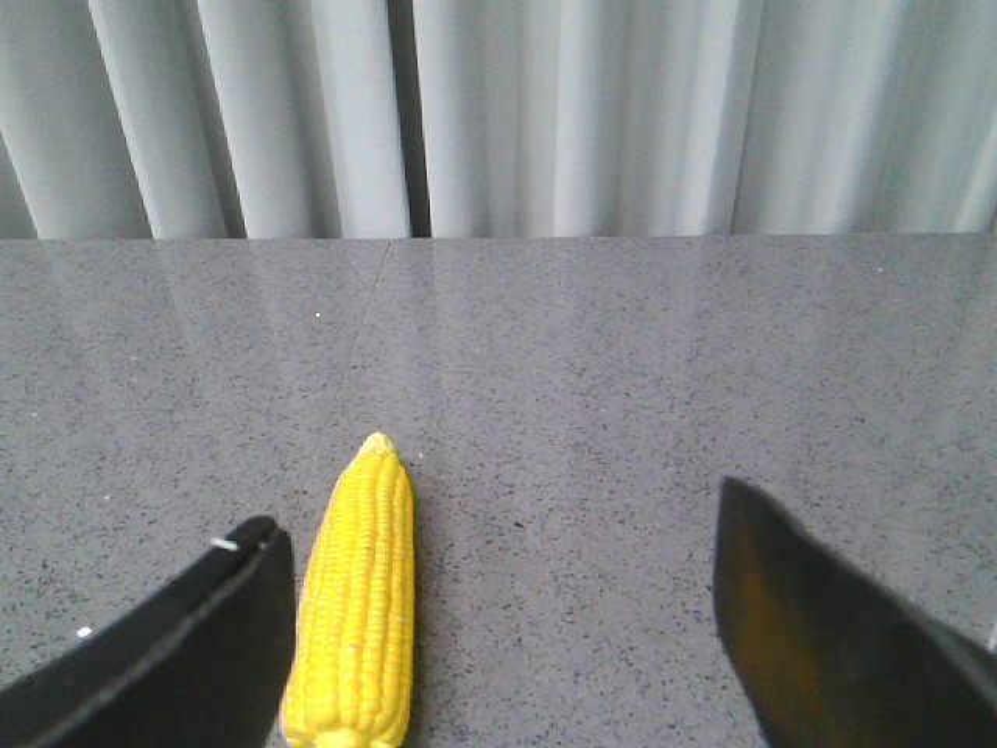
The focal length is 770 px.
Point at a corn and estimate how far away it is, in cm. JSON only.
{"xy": [348, 692], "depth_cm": 28.3}
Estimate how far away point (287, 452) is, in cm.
46.5
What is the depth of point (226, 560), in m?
0.097
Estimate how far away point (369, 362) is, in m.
0.545
